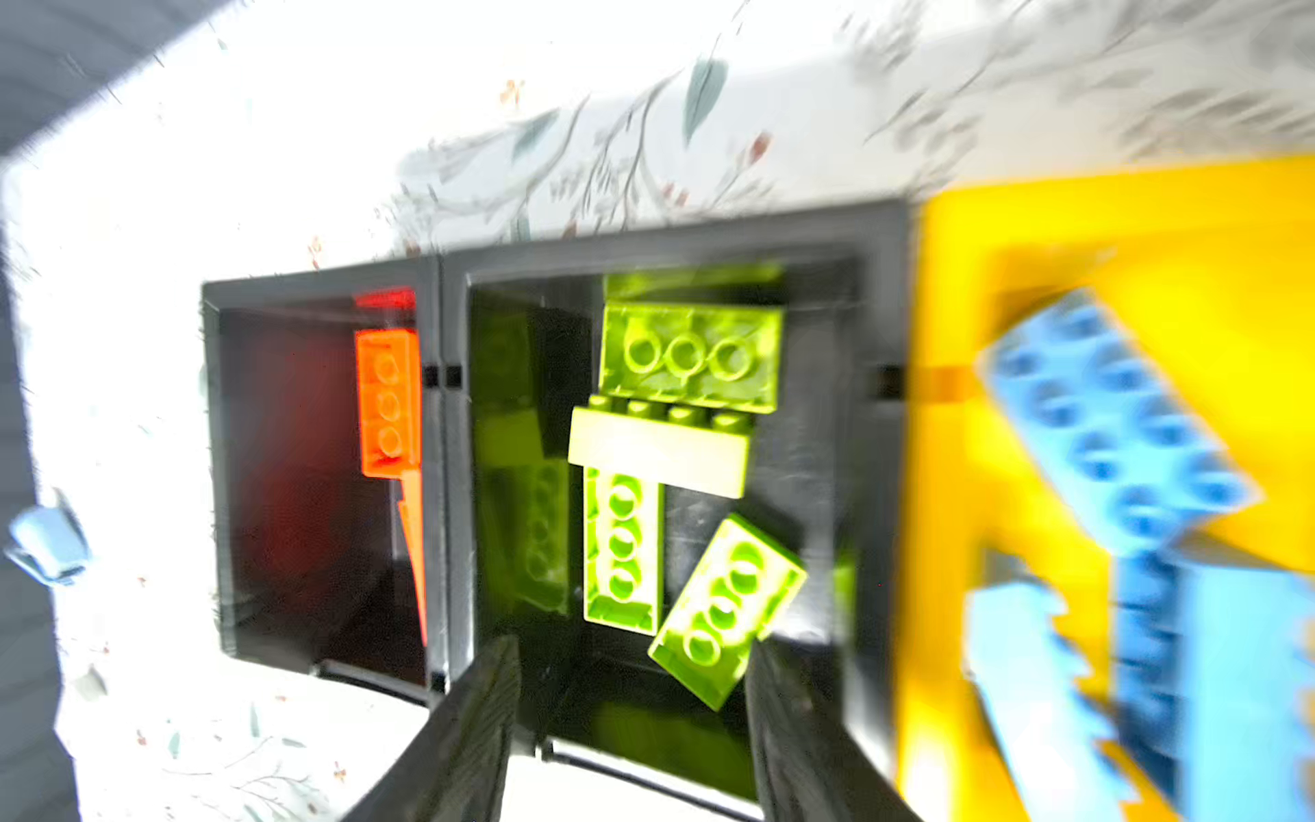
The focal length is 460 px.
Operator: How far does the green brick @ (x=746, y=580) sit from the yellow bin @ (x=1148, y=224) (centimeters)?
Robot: About 13.6 centimeters
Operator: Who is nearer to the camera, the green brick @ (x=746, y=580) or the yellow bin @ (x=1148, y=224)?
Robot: The yellow bin
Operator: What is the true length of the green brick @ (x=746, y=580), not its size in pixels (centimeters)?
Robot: About 6.7 centimeters
